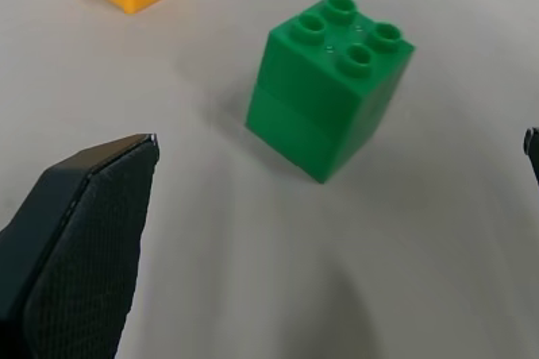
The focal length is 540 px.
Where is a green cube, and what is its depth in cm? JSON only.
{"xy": [334, 64], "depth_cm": 13.8}
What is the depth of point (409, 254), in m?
0.146
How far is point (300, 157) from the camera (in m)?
0.155
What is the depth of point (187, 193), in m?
0.144
